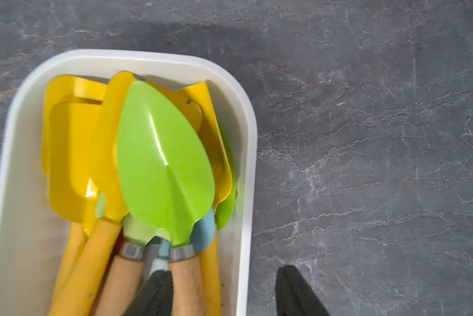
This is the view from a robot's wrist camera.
1. To get rid of the part of the storage box @ (27,232) with a single half-width crop, which side should I cut away, left or right?
left
2. Would someone who claims the shovel @ (163,162) lies left of the image centre be mistaken?
no
